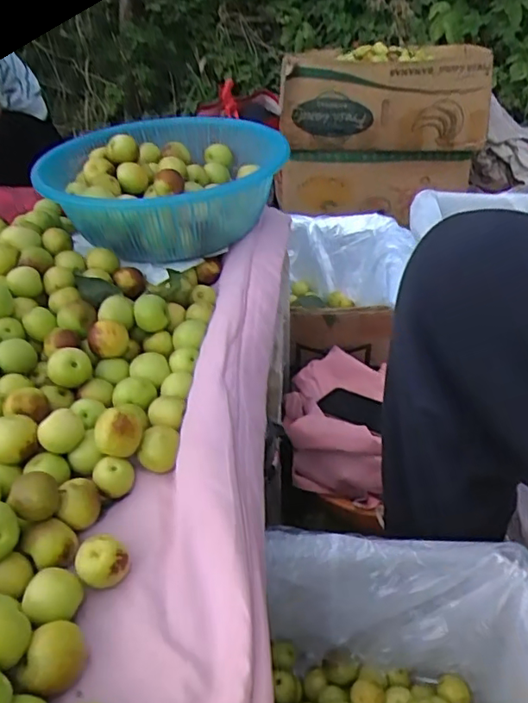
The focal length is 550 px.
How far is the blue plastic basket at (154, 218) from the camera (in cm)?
63.4
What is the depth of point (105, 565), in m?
0.329
